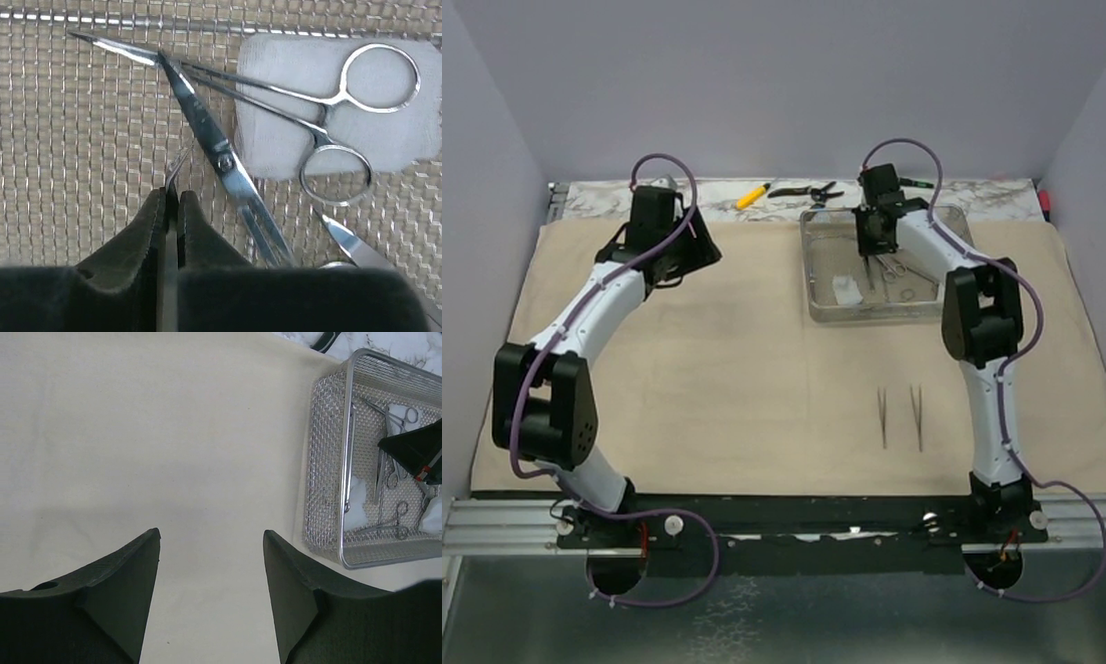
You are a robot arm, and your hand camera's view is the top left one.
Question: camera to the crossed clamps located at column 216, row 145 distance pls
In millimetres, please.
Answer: It's 152 millimetres away.

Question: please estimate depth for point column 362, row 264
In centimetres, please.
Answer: Approximately 17.1 centimetres.

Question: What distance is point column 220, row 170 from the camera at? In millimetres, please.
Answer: Maybe 155 millimetres.

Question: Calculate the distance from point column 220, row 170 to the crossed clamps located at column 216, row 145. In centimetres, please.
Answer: Somewhere around 1.0 centimetres.

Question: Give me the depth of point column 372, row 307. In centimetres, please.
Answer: About 3.2 centimetres from the camera.

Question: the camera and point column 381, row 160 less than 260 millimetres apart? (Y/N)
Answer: Y

